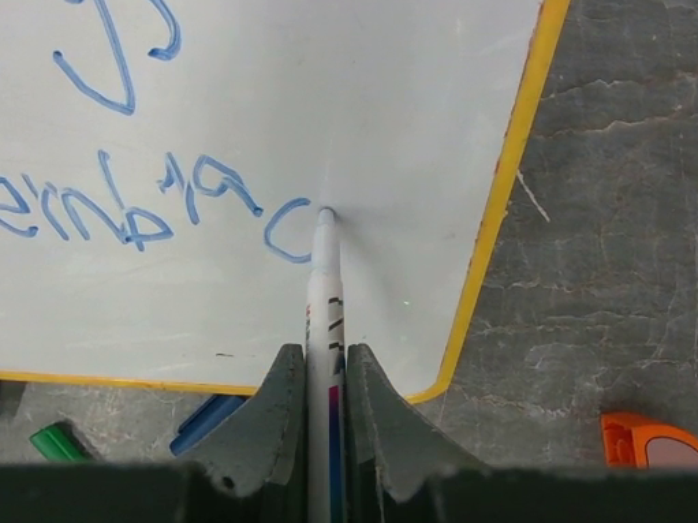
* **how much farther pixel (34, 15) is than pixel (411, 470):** 7.0cm.
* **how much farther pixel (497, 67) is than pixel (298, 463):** 6.7cm.
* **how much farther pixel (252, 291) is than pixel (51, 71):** 6.0cm.
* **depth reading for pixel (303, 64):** 15.0cm.
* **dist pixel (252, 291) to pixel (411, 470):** 14.7cm.
